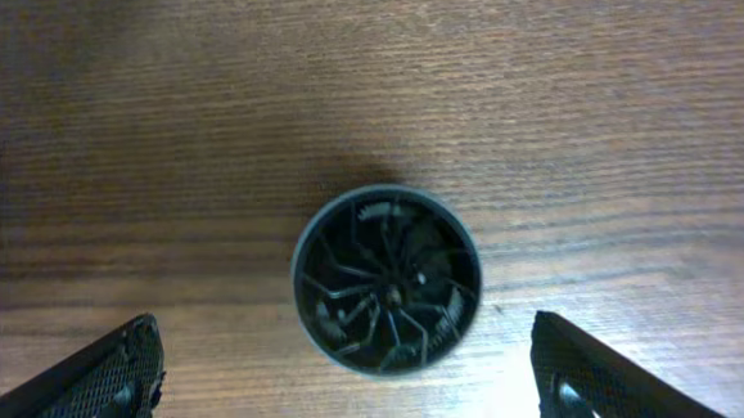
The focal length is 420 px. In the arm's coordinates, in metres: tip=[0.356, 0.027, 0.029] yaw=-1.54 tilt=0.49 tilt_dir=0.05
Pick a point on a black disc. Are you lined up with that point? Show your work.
Black disc: at (386, 261)
Going straight down, the gripper lands at: (335, 318)
Error right in the picture ≈ 0.013 m
Error up in the picture ≈ 0.016 m
Picture right, in the arm's axes = (cos(yaw), sin(yaw)) = (cos(-1.54), sin(-1.54)) = (0.031, -1.000)
Picture up, in the arm's axes = (-sin(yaw), cos(yaw)) = (1.000, 0.031)
Move = error right · picture right + error up · picture up = 0.013 · (0.031, -1.000) + 0.016 · (1.000, 0.031) = (0.016, -0.013) m
Target = tip + move = (0.356, 0.027) + (0.016, -0.013) = (0.372, 0.014) m
Length of the move = √(0.016² + (-0.013)²) = 0.021 m
Lined up (within 0.02 m)? 0.021 ≥ 0.02, so no
